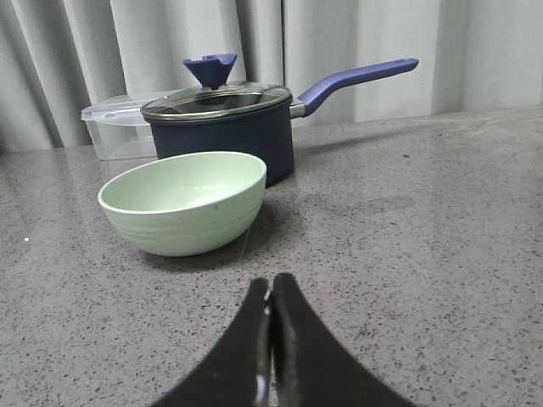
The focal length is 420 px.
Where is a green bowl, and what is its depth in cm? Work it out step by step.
Position in the image: (208, 212)
Endpoints: (110, 220), (264, 189)
Span in pixels = √((264 − 110)² + (220 − 189)²) = 157 px
True span ≈ 11.5 cm
Distance = focal length × true span ÷ span in pixels = 420 × 11.5 ÷ 157 = 30.8 cm
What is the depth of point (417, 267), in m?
0.287
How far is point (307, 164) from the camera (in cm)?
51.1
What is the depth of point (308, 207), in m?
0.395
